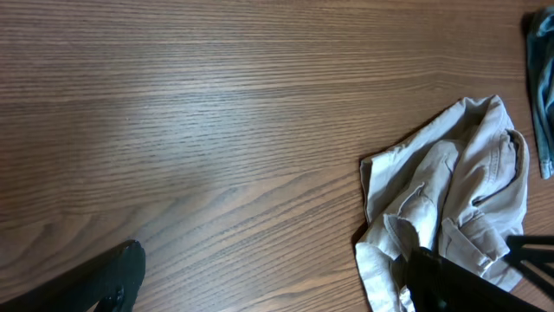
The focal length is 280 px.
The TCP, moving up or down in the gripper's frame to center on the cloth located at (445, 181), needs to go 10.6 cm down.
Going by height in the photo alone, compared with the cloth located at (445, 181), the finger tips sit lower.
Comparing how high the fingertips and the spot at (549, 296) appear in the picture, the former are higher.
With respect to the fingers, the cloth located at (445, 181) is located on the right.
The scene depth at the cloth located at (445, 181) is 34.3 cm.
